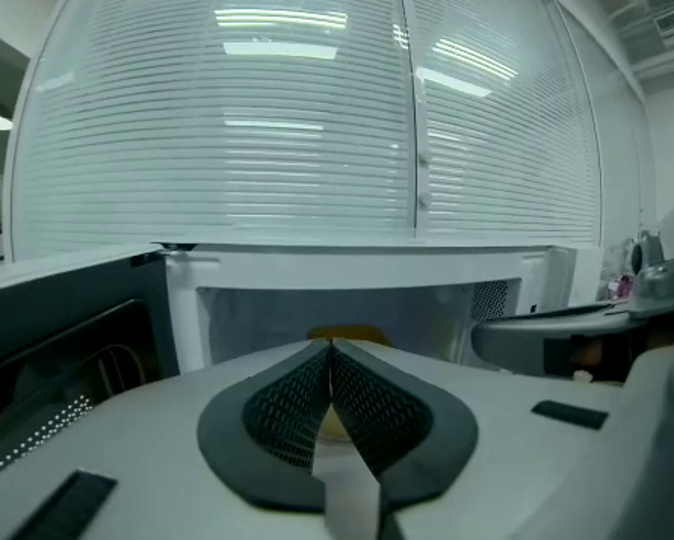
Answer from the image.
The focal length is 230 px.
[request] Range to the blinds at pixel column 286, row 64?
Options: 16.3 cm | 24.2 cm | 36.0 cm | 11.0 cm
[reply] 36.0 cm
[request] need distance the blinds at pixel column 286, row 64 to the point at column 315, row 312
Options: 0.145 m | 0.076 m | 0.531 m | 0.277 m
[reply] 0.531 m
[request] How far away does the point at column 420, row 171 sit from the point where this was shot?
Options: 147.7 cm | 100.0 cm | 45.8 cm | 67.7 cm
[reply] 45.8 cm
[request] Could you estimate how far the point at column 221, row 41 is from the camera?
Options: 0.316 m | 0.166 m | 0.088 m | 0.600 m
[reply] 0.316 m
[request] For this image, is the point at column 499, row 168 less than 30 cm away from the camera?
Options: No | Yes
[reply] No
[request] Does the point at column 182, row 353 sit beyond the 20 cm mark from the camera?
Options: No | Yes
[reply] No
